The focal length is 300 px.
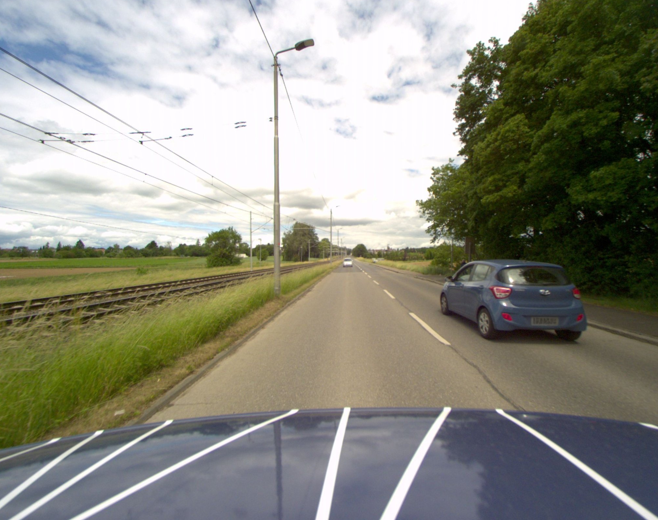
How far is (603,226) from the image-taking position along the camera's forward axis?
11097 mm

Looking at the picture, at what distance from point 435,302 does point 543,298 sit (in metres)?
6.95

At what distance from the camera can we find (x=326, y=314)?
897cm

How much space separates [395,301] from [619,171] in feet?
25.6

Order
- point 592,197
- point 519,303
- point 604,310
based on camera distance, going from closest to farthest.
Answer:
point 604,310 < point 519,303 < point 592,197

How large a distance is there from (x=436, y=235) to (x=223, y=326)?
1963cm

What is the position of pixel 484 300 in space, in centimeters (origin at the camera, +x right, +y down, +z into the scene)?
(288, 74, 529)

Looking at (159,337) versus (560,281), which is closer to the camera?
(560,281)

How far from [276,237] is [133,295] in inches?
353

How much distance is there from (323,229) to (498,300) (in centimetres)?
3850

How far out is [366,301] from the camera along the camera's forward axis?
11.3m

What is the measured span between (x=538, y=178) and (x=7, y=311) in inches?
733

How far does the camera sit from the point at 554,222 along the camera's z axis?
35.5ft

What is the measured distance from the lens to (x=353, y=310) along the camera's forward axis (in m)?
9.27

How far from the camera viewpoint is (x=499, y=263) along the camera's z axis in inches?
813

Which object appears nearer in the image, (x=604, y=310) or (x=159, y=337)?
(x=604, y=310)

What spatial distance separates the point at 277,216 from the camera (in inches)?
410

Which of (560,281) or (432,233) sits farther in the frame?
(432,233)

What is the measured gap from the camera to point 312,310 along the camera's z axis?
9.82m

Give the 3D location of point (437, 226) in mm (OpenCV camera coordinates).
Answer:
(8391, -2561, 22192)

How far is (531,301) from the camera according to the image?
4.05 m

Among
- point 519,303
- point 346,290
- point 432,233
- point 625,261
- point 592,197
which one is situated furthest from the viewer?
point 432,233

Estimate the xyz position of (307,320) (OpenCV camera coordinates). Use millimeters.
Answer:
(-588, 1687, 8284)
